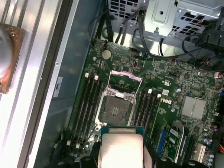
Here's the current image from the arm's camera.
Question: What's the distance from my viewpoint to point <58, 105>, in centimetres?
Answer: 23.9 centimetres

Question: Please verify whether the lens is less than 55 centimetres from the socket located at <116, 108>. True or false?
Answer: true

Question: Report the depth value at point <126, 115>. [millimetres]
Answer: 318 millimetres

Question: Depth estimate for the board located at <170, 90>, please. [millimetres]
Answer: 319 millimetres

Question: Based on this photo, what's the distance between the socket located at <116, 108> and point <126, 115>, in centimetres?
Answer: 2.6 centimetres

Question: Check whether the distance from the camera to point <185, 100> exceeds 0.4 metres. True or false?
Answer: false

